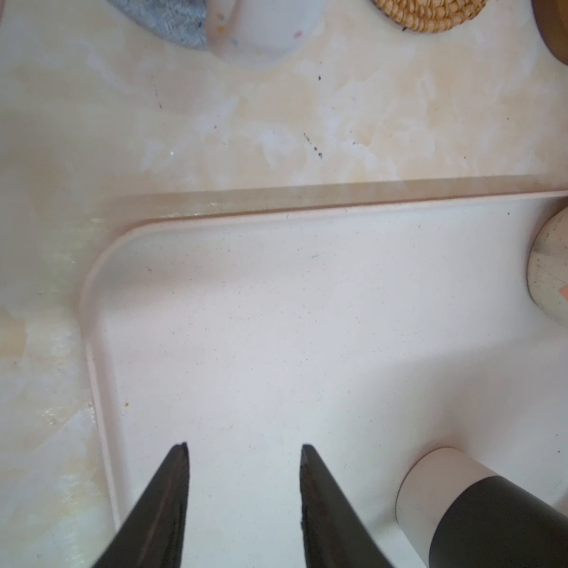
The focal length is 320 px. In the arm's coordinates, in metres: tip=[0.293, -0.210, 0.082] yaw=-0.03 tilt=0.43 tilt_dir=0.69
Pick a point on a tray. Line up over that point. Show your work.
Tray: pixel (349, 330)
Going straight down, the gripper lands at: (201, 363)
Gap right in the image ≈ 0.086 m
Gap up in the image ≈ 0.007 m
Image right, in the arm's axes = (cos(yaw), sin(yaw)) = (cos(-0.03), sin(-0.03)) = (1.000, -0.030)
Image up, in the arm's axes = (-sin(yaw), cos(yaw)) = (0.030, 1.000)
Move = gap right × image right + gap up × image up = 0.086 × (1.000, -0.030) + 0.007 × (0.030, 1.000) = (0.086, 0.004) m
Target = tip + move = (0.293, -0.210) + (0.086, 0.004) = (0.379, -0.206) m
Length of the move = √(0.086² + 0.004²) = 0.086 m
Already lined up (within 0.02 m)? 0.086 ≥ 0.02, so no
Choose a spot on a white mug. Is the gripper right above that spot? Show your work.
White mug: pixel (254, 30)
Going straight down, the gripper lands at: (201, 363)
Gap right in the image ≈ -0.002 m
Gap up in the image ≈ 0.101 m
Image right, in the arm's axes = (cos(yaw), sin(yaw)) = (cos(-0.03), sin(-0.03)) = (1.000, -0.030)
Image up, in the arm's axes = (-sin(yaw), cos(yaw)) = (0.030, 1.000)
Move = gap right × image right + gap up × image up = -0.002 × (1.000, -0.030) + 0.101 × (0.030, 1.000) = (0.001, 0.101) m
Target = tip + move = (0.293, -0.210) + (0.001, 0.101) = (0.294, -0.109) m
Length of the move = √(0.001² + 0.101²) = 0.101 m
Lined up (within 0.02 m)? 0.101 ≥ 0.02, so no
